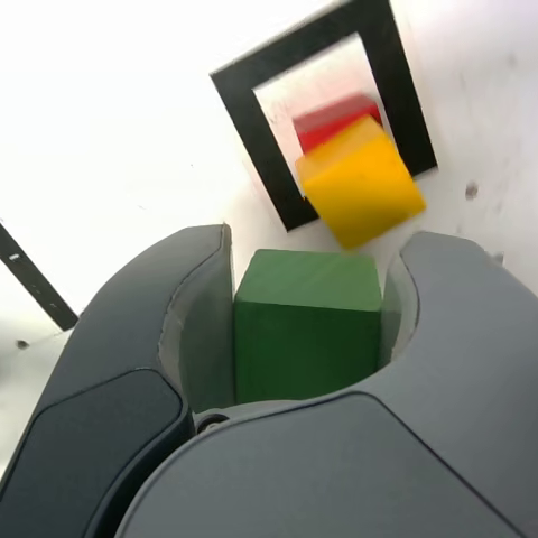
required jaw opening for the yellow cube seen at <356, 182> = 0.04 m
closer: the yellow cube seen at <356, 182> or the green block seen at <306, 355> = the green block
camera depth of the red cube seen at <321, 123> = 0.22 m
